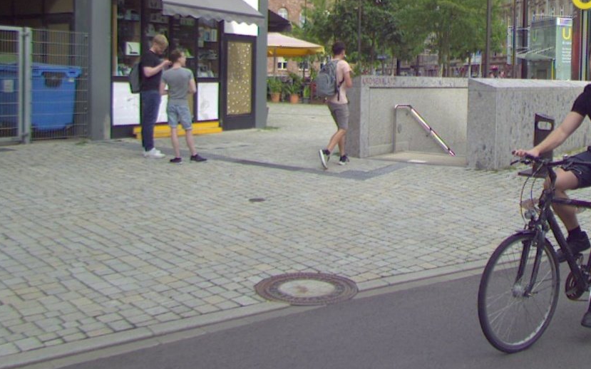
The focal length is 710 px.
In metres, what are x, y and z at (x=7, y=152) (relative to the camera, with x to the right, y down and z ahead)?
(-4.16, -0.50, 11.14)

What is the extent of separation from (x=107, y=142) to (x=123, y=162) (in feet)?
6.82

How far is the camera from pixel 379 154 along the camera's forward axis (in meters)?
11.9

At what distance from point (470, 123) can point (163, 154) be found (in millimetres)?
4775

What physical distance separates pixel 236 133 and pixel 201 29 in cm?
251

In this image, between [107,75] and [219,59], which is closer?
[107,75]

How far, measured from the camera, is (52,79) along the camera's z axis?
12.8 meters

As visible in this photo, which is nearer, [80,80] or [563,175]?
[563,175]

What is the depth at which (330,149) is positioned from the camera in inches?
428

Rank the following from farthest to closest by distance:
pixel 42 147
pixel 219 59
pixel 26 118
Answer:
pixel 219 59 > pixel 26 118 > pixel 42 147

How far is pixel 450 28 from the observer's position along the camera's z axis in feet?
92.3

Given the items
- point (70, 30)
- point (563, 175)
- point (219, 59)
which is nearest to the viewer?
point (563, 175)

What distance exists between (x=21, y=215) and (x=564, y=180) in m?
5.31

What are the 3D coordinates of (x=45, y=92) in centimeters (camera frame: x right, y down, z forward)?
(-429, -160, 1304)

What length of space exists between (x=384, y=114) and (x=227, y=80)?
487cm

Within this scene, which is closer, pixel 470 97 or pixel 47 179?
pixel 47 179

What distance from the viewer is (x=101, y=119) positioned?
1365 cm

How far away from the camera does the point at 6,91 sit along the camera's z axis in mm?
13064

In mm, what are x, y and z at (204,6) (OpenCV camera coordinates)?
(-1726, -3284, 13666)

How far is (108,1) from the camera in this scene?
1345 cm

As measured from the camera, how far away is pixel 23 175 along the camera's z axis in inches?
369

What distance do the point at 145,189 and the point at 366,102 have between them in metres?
4.57

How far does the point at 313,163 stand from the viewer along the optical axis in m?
10.9
